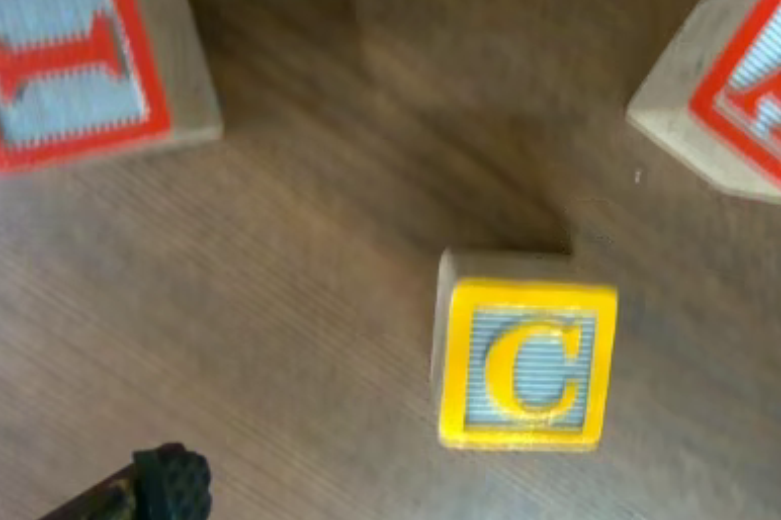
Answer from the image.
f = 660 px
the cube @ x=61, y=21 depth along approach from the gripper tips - 32 millimetres.
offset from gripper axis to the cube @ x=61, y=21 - Left: 63 millimetres, up: 60 millimetres.
